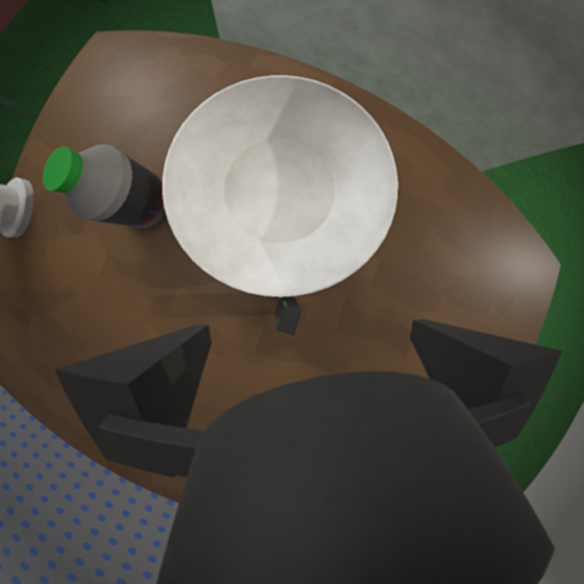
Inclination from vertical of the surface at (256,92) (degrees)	27
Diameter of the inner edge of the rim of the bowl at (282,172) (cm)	20.1
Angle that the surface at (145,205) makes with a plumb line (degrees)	0
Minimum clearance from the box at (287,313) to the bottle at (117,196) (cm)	15.3
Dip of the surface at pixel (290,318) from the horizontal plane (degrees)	0
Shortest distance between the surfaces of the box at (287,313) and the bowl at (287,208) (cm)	0.6
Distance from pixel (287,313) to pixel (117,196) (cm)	16.1
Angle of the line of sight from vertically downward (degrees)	10
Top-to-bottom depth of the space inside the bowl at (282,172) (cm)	5.6
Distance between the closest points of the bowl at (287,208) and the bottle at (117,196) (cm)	1.8
